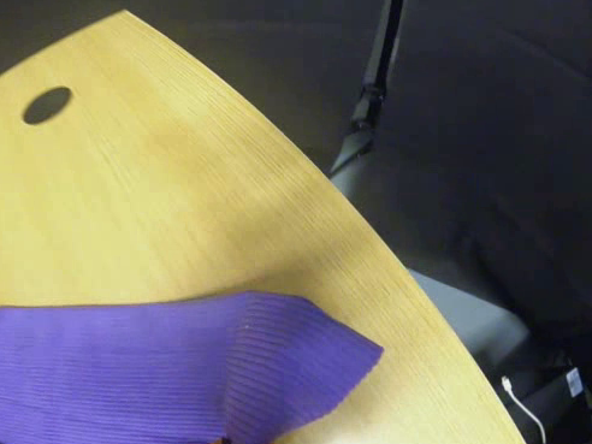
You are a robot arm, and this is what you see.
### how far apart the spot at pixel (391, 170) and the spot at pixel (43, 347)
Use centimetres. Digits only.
88.8

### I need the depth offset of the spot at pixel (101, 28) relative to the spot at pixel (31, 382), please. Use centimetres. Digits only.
17.7

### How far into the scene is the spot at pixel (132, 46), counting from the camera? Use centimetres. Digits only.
33.2

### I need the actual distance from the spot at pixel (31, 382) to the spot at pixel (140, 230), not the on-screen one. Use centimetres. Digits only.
13.3

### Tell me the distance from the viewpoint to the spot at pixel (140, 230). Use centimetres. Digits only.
23.5

